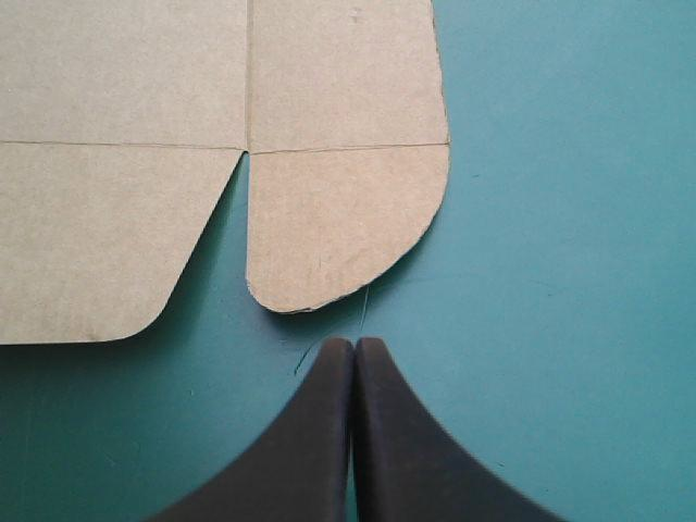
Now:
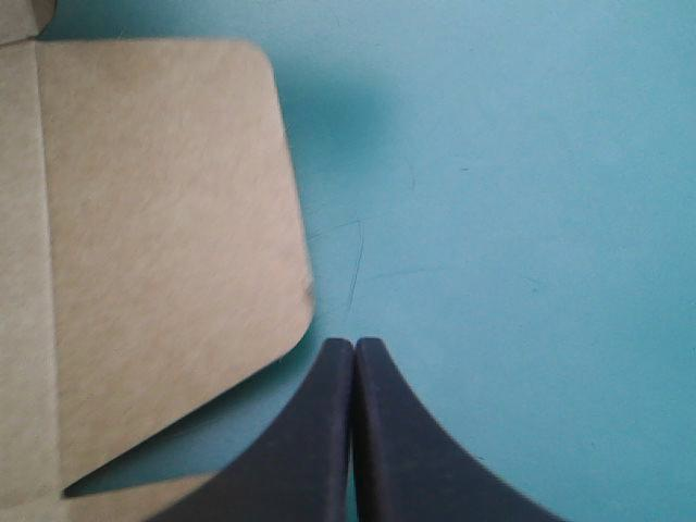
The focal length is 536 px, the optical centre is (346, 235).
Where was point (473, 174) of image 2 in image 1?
[483, 180]
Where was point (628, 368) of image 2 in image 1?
[646, 369]
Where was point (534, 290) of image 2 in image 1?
[548, 294]
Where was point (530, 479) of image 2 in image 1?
[549, 484]
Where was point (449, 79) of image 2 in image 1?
[456, 87]
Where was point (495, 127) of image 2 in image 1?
[503, 132]
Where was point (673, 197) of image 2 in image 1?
[687, 196]
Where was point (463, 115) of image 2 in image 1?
[471, 122]
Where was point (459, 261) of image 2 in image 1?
[471, 267]
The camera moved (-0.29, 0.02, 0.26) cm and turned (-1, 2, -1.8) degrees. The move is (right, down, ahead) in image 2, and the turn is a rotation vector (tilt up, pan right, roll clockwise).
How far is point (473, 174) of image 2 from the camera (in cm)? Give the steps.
In image 1: (483, 180)
Lens distortion: small
Corrected for the turn = (483, 180) rotated by (1, -2, 1.8) degrees = (465, 175)
Shift in x = 465 − 473 = -8 px, too small to triangulate
Depth by eye ≈ 23.8 cm
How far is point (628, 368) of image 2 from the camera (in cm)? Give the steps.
In image 1: (646, 369)
Lens distortion: small
Corrected for the turn = (646, 369) rotated by (1, -2, 1.8) degrees = (617, 366)
Shift in x = 617 − 628 = -11 px
Pixels from centre = 617 − 346 = 271 px
Depth = (focal length × move right − pixels from centre × move ahead) / shift = (536 × (-0.29) − 271 × 0.26) / (-11) = (-155.44 − 70.46) / (-11) = -225.9 / (-11) = 20.5 cm
